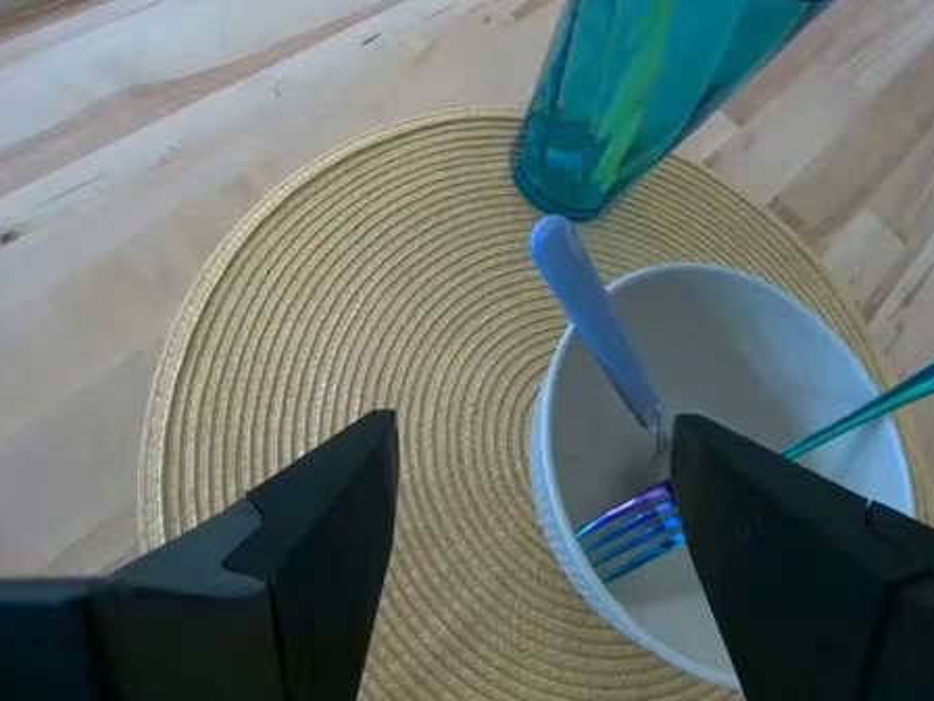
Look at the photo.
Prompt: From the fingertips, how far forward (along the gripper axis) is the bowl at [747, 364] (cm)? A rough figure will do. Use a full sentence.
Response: In the gripper's forward direction, the gap from the tips to the bowl measures 20 cm.

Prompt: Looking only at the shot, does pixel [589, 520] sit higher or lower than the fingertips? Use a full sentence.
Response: In the shot, pixel [589, 520] appears lower than the fingertips.

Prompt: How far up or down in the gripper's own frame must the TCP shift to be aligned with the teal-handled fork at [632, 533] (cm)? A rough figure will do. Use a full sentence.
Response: The up/down offset of the teal-handled fork at [632, 533] from the tool axis, in the gripper's frame, is 13 cm down.

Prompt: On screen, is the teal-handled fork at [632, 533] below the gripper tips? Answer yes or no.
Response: Yes.

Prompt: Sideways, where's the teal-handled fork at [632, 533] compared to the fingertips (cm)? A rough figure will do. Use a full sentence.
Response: The TCP must translate sideways to align with the teal-handled fork at [632, 533], by 5 cm right.

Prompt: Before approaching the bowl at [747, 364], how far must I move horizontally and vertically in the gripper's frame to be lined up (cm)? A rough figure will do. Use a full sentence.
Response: Aligning the claw with the bowl at [747, 364] in gripper coordinates takes 11 cm right and 7 cm down.

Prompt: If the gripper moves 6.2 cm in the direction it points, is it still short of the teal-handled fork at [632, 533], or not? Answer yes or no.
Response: Yes

